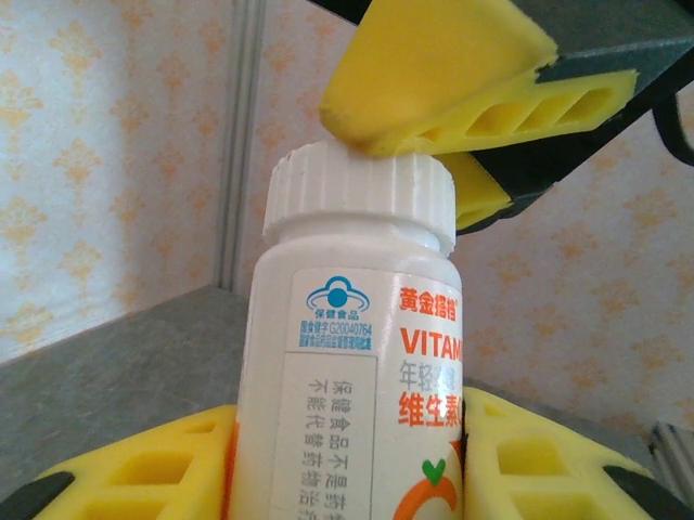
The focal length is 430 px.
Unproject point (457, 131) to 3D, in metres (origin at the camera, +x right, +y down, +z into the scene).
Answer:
(0.021, -0.024, 0.078)

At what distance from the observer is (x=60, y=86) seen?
1.503 ft

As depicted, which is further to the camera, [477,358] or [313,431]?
[477,358]

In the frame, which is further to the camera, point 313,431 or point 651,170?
point 651,170

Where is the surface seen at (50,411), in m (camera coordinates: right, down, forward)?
(-0.291, 0.150, 0.422)

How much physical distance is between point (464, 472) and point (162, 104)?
25.04 inches

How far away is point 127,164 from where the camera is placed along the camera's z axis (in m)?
0.56

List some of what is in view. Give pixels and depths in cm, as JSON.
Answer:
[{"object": "white bottle", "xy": [358, 358], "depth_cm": 6.5}]

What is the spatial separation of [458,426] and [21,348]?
0.58 metres

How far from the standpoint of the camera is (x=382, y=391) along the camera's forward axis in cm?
6.4

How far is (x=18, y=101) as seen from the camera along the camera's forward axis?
0.43 meters

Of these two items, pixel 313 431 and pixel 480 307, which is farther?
pixel 480 307

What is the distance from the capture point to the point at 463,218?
0.14 m

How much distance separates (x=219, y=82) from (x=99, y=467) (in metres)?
0.71

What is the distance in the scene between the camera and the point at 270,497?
0.06 meters

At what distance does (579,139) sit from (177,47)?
1.981 ft

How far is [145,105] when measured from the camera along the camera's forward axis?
565 mm

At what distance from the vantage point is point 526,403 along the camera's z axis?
1.932 ft
